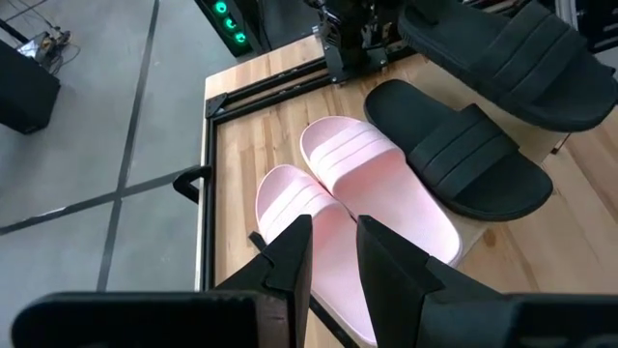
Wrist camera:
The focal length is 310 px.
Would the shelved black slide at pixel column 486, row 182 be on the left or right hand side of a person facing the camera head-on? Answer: left
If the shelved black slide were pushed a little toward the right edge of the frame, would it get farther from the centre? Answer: yes
